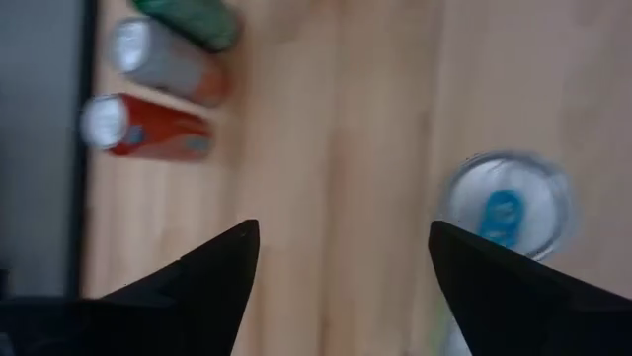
the surface at x=276, y=182 z distance from camera: 0.374 metres
depth of the surface at x=496, y=34: 0.257 metres
the surface at x=611, y=275 camera distance: 0.230 metres
farther from viewpoint the surface at x=123, y=50 vs the surface at x=234, y=81: the surface at x=234, y=81
